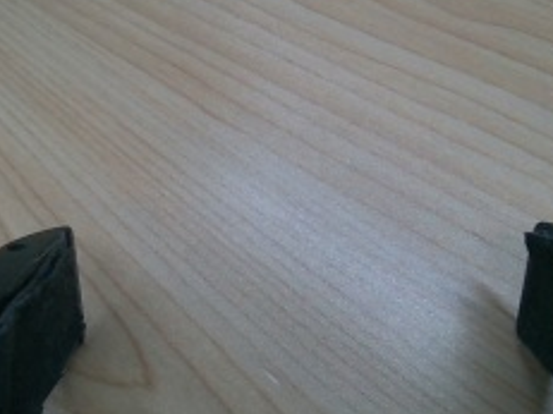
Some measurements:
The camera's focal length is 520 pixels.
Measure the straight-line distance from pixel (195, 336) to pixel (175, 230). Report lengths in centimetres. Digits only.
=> 2.3
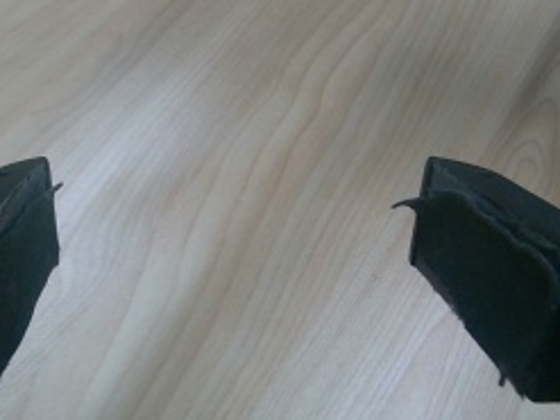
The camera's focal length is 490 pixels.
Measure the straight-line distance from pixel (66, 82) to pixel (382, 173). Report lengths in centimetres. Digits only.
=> 18.2
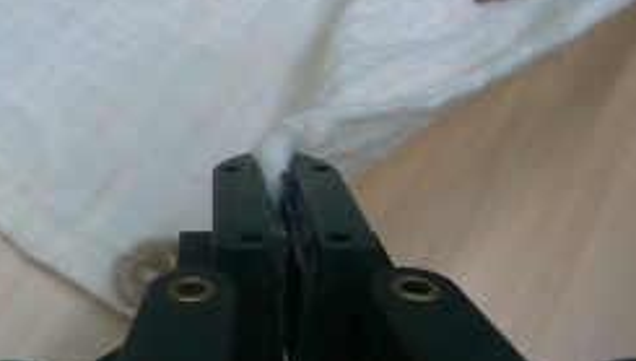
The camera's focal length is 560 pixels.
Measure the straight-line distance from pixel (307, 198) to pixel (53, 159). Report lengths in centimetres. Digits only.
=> 9.9
